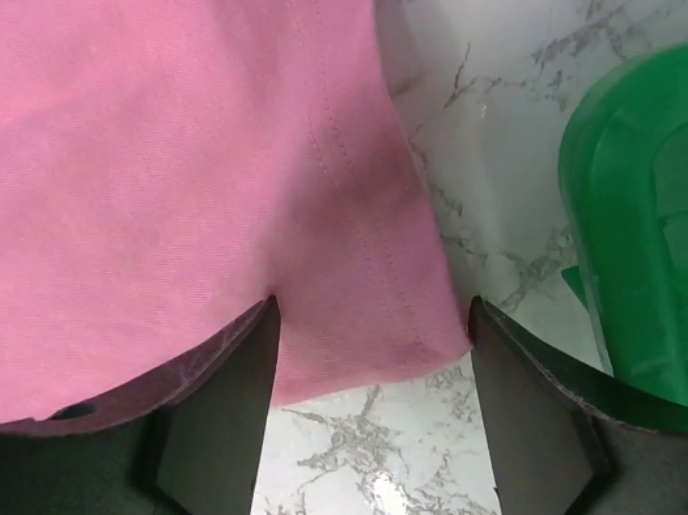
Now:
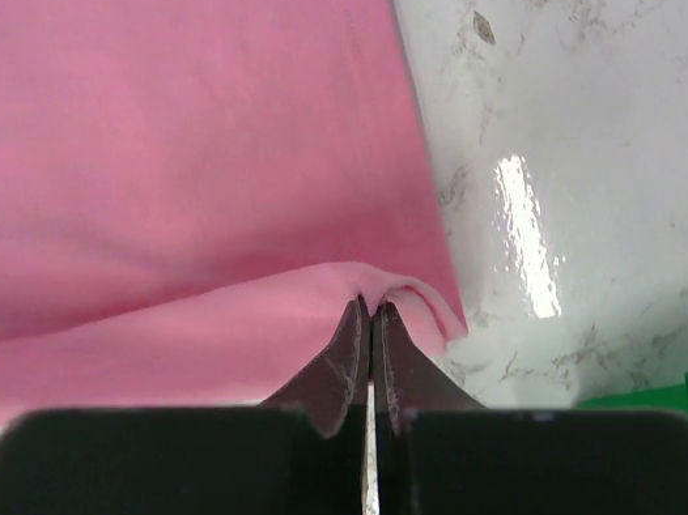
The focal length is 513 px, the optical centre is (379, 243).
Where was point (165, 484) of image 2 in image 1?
on the gripper
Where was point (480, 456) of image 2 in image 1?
on the gripper
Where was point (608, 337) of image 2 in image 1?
out of view
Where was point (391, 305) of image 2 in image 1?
on the gripper
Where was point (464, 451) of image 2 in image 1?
on the gripper
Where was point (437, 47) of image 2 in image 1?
out of view
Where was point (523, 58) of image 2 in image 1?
out of view
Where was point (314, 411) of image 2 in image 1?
on the gripper
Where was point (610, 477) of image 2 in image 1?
on the gripper
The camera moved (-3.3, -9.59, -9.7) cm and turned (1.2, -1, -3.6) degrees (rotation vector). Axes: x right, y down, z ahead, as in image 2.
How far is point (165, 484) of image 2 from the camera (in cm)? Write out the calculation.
Match in image 1: it moves with the camera, so can't triangulate
Depth by eye ≈ 3.1 cm
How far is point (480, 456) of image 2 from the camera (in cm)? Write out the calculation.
Match in image 1: it moves with the camera, so can't triangulate
Depth by eye ≈ 3.2 cm
